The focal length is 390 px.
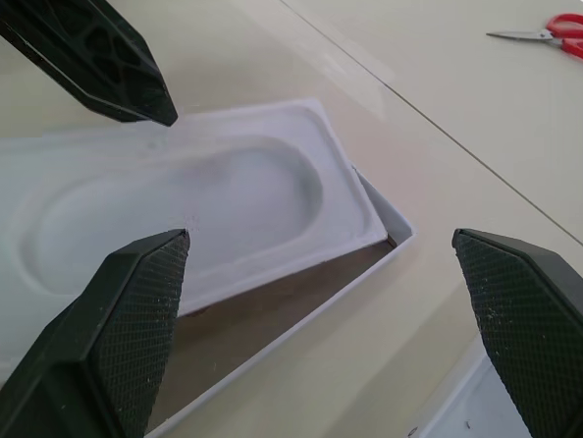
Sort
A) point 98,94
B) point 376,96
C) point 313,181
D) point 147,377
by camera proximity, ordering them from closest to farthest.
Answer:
1. point 147,377
2. point 98,94
3. point 313,181
4. point 376,96

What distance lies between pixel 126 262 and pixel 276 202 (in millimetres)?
102

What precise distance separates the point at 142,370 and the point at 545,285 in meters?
0.072

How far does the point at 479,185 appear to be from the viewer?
258 millimetres

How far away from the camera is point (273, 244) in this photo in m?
0.159

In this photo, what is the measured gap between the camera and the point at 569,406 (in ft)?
0.200

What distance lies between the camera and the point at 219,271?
139mm

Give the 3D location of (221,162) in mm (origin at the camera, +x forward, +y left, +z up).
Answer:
(170, 31, 25)

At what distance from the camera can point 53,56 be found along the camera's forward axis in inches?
4.72

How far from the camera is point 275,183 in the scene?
0.577ft

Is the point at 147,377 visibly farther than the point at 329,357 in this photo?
No

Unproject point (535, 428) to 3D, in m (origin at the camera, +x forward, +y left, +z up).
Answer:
(0.069, -0.043, -0.037)

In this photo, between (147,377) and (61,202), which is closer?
(147,377)

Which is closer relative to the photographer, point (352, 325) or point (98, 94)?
point (98, 94)

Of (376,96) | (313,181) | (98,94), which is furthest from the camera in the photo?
(376,96)

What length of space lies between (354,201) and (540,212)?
0.511 ft

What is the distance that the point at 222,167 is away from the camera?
169mm

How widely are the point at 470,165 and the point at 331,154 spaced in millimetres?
130

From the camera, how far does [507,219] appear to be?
245mm

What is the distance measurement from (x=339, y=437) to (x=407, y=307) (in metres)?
0.068

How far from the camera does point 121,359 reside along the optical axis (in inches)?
2.44

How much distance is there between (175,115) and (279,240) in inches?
2.50

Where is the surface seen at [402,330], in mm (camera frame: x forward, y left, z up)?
(184, -53, -53)
